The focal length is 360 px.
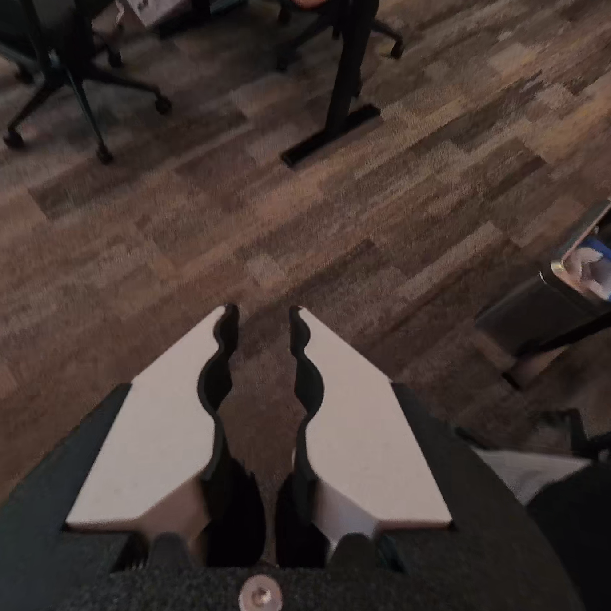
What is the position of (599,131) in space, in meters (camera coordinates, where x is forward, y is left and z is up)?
(2.106, -1.444, 0.841)

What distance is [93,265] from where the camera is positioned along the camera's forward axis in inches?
52.26

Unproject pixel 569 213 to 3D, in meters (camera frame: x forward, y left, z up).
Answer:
(1.821, -1.160, 0.390)

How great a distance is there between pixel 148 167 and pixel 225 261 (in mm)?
578

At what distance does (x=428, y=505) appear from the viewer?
0.065m

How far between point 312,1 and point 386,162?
808 mm

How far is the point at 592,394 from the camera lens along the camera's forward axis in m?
1.413

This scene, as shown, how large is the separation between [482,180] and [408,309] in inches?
31.30

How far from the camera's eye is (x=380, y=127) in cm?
189.3

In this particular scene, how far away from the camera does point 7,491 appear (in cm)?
93.9

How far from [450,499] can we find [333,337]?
0.059 m

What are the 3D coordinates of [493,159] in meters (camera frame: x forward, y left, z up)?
(1.908, -0.865, 0.663)

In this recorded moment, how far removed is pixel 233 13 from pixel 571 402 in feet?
8.109

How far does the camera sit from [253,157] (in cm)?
169.3

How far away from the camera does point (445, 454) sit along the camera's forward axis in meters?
0.076

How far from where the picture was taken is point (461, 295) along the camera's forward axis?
60.23 inches

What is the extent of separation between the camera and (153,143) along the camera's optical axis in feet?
5.383
